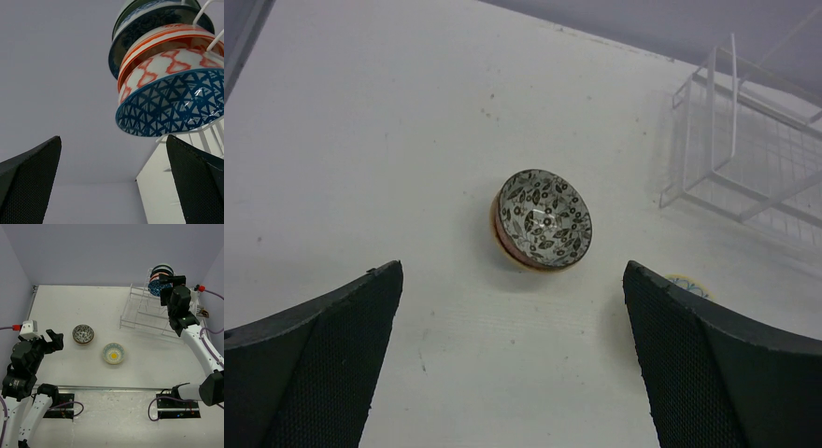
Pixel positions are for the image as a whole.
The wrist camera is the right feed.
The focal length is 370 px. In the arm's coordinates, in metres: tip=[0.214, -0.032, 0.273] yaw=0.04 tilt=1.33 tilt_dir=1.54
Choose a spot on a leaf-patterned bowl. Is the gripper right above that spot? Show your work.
Leaf-patterned bowl: pixel (543, 219)
Going straight down, the gripper lands at: (447, 363)
Offset right in the image ≈ 0.098 m
Offset up in the image ≈ 0.168 m
Image right, in the arm's axes = (cos(yaw), sin(yaw)) = (cos(0.04), sin(0.04)) = (0.999, 0.040)
Image up, in the arm's axes = (-sin(yaw), cos(yaw)) = (-0.040, 0.999)
Move = offset right * image right + offset up * image up = 0.098 * (0.999, 0.040) + 0.168 * (-0.040, 0.999) = (0.091, 0.172) m
Goal = tip + move = (0.214, -0.032) + (0.091, 0.172) = (0.305, 0.140) m
Length of the move = sqrt(0.091^2 + 0.172^2) = 0.195 m
Lined up (within 0.02 m)? 0.195 >= 0.02, so no
